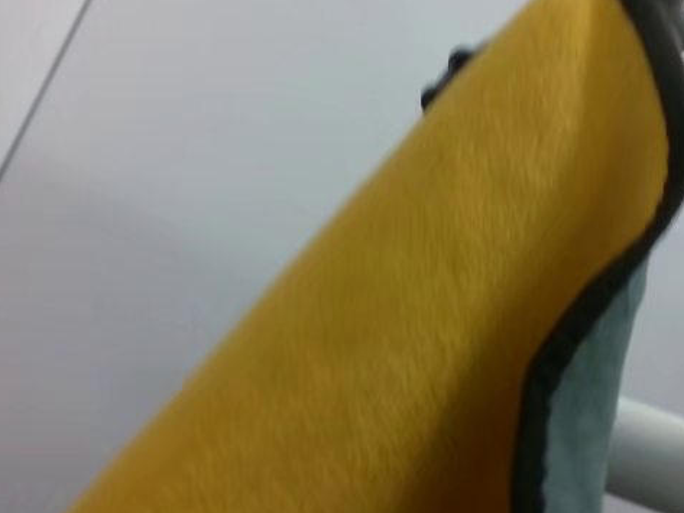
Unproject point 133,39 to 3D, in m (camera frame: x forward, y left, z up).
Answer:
(0.808, 0.187, 0.196)

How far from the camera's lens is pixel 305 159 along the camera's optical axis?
80.9 cm

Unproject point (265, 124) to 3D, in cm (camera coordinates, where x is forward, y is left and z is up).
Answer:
(81.0, 7.0, 12.0)

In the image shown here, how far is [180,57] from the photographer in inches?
31.94

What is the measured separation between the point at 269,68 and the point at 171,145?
0.115 meters

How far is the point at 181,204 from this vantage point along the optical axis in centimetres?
79.3

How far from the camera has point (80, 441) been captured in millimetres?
756

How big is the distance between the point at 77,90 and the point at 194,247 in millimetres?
174

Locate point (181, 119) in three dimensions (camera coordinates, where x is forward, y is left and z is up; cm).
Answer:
(80.4, 14.5, 12.4)

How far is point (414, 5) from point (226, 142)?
22.2 centimetres

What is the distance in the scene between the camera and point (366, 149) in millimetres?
815

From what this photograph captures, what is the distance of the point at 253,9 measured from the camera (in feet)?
2.706

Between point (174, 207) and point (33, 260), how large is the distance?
127mm

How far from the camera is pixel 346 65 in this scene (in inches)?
32.51

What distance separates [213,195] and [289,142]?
86 millimetres

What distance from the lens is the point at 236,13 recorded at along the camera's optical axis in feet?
2.698

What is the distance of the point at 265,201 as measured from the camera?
0.800m

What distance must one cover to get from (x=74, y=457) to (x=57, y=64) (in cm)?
34.6
